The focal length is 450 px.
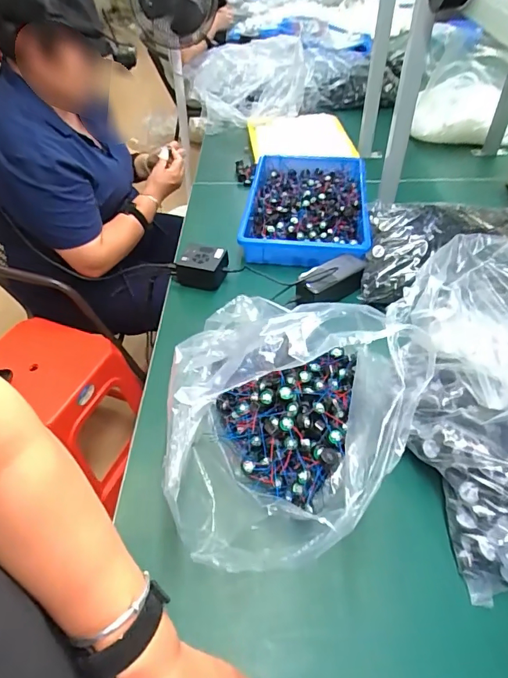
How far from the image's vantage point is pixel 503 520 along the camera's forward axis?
17.95 inches

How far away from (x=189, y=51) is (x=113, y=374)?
5.584ft

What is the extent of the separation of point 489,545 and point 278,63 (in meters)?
1.464

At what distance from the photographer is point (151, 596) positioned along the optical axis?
13.45 inches

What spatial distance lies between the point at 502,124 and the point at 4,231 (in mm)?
1259

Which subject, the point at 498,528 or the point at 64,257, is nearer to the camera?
the point at 498,528

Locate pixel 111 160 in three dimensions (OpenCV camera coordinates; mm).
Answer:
(-358, -449, 1135)

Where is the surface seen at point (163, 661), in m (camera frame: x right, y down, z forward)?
(-0.067, 0.238, 0.333)

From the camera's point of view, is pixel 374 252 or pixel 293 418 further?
pixel 374 252

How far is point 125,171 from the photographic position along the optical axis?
1160 mm

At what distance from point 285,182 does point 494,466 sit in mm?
777

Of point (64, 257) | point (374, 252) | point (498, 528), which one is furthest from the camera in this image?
point (64, 257)

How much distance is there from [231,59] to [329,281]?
102.8 centimetres

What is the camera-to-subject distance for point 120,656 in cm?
31.4

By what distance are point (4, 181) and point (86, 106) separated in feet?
0.911

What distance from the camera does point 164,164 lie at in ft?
3.736

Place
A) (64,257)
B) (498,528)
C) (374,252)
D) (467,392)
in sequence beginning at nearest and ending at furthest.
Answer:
(498,528), (467,392), (374,252), (64,257)

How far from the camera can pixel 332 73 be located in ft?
4.925

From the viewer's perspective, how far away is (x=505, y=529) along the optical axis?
454 mm

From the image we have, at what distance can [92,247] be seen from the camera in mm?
1096

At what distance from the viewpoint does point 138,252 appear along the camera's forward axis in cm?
111.2

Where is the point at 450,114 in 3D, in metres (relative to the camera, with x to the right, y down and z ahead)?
(0.582, -0.663, 1.336)
